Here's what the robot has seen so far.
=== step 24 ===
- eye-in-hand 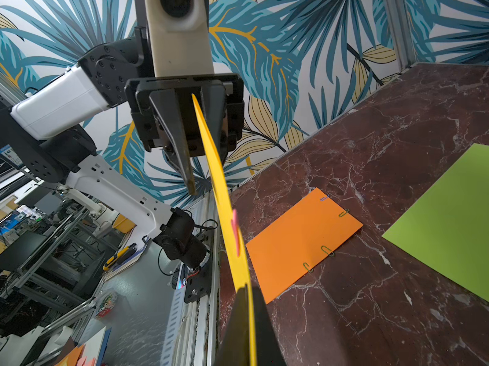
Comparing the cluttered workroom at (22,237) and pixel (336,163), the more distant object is the cluttered workroom at (22,237).
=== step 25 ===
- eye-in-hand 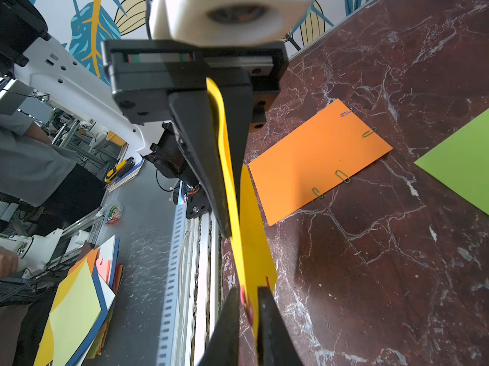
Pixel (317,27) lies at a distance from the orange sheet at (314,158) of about 418mm.
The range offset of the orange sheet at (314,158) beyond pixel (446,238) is 136mm.
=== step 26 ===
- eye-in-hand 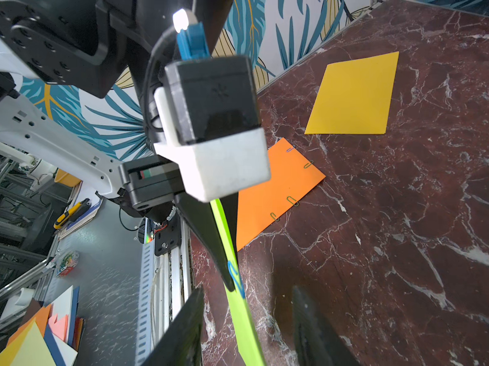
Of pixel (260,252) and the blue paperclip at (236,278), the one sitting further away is pixel (260,252).
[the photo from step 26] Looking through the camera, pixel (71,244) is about 695mm away.
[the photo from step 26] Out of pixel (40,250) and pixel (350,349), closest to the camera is pixel (350,349).
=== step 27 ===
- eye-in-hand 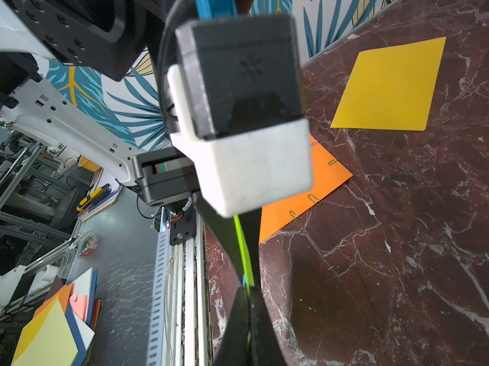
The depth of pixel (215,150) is 51mm.
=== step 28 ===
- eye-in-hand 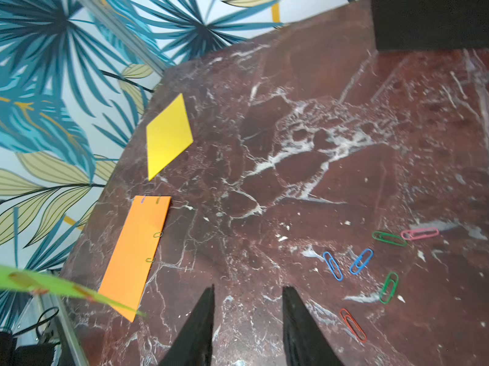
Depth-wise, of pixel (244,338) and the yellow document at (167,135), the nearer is pixel (244,338).
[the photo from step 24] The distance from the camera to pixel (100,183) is 402mm.
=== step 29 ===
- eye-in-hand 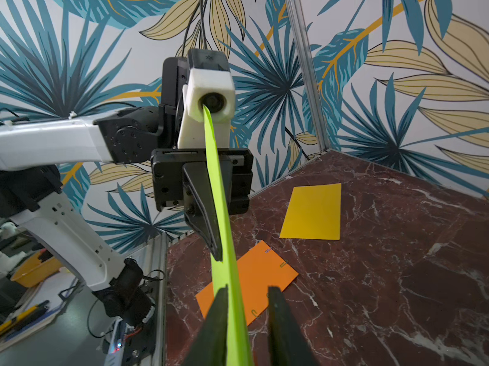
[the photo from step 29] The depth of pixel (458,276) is 334mm.
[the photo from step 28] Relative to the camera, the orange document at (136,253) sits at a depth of 419mm.
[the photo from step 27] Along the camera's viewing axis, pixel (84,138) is 327mm out.
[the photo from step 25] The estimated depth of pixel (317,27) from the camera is 554mm.
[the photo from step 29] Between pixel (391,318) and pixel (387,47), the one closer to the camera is pixel (391,318).
